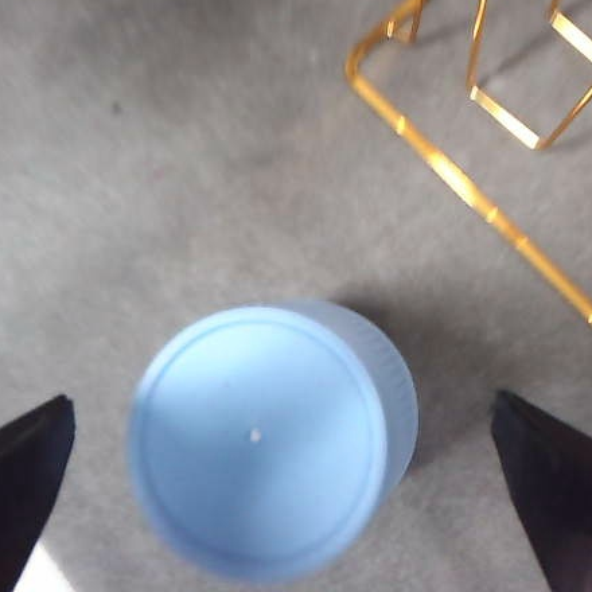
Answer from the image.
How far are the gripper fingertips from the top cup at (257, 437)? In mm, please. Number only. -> 18
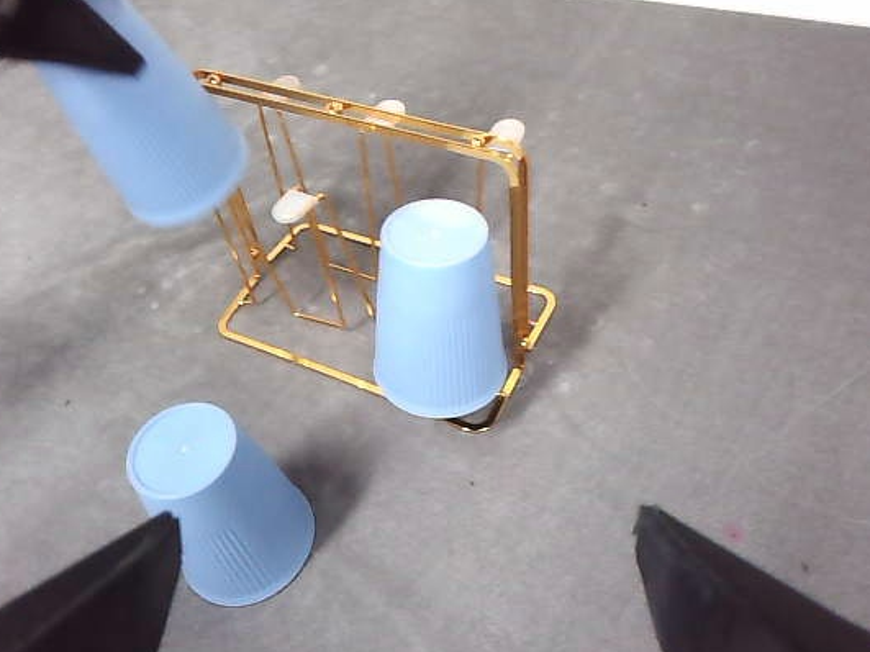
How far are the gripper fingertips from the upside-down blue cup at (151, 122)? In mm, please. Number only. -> 310
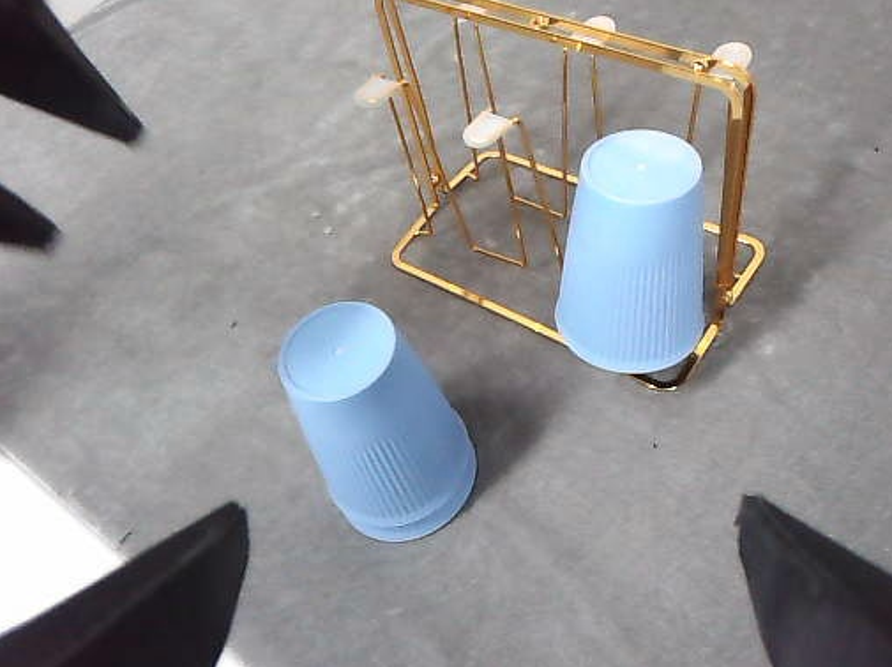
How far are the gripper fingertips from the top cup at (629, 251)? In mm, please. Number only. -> 270
